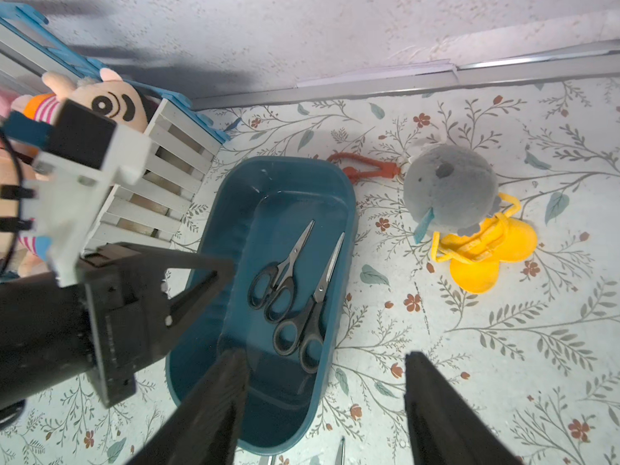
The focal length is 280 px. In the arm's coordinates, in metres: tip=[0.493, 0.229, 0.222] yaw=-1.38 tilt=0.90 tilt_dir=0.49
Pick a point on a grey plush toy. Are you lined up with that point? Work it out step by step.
Grey plush toy: pixel (452, 198)
Where the gripper would land, going straight down: (395, 344)
Error right in the picture ~ 0.062 m
Error up in the picture ~ 0.106 m
Picture right, in the arm's axes = (cos(yaw), sin(yaw)) = (cos(-1.38), sin(-1.38)) = (0.190, -0.982)
Picture up, in the arm's axes = (-sin(yaw), cos(yaw)) = (0.982, 0.190)
Move = error right * picture right + error up * picture up = 0.062 * (0.190, -0.982) + 0.106 * (0.982, 0.190) = (0.116, -0.041) m
Target = tip + move = (0.493, 0.229) + (0.116, -0.041) = (0.609, 0.188) m
Length of the move = sqrt(0.116**2 + (-0.041)**2) = 0.123 m
Lined up (within 0.02 m)? 0.123 >= 0.02, so no
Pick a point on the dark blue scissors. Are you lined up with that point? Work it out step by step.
Dark blue scissors: pixel (282, 281)
Where the gripper would land, going straight down: (395, 344)
Error right in the picture ~ -0.125 m
Error up in the picture ~ 0.061 m
Picture right, in the arm's axes = (cos(yaw), sin(yaw)) = (cos(-1.38), sin(-1.38)) = (0.190, -0.982)
Picture up, in the arm's axes = (-sin(yaw), cos(yaw)) = (0.982, 0.190)
Move = error right * picture right + error up * picture up = -0.125 * (0.190, -0.982) + 0.061 * (0.982, 0.190) = (0.036, 0.134) m
Target = tip + move = (0.493, 0.229) + (0.036, 0.134) = (0.529, 0.363) m
Length of the move = sqrt(0.036**2 + 0.134**2) = 0.139 m
Lined up (within 0.02 m)? 0.139 >= 0.02, so no
